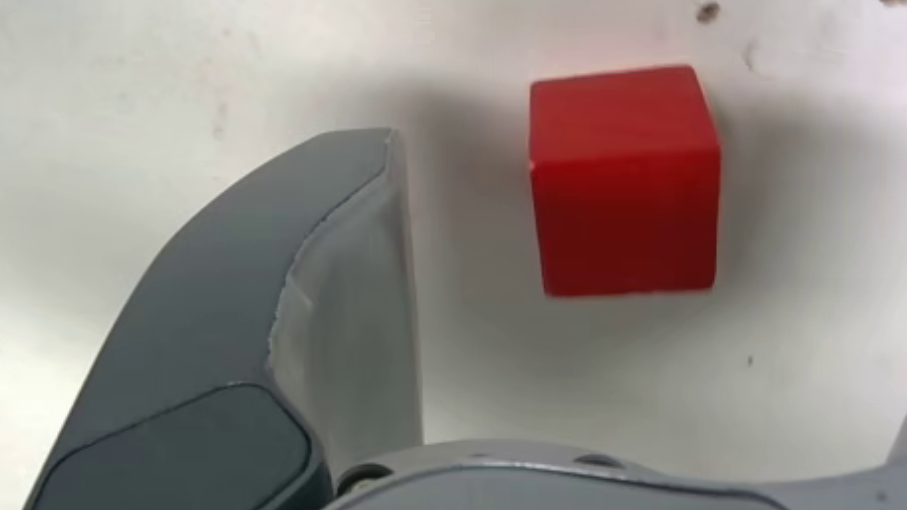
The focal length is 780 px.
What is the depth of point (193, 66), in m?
0.210
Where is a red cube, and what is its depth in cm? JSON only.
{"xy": [624, 179], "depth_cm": 16.6}
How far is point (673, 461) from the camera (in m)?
0.274
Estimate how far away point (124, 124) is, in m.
0.224
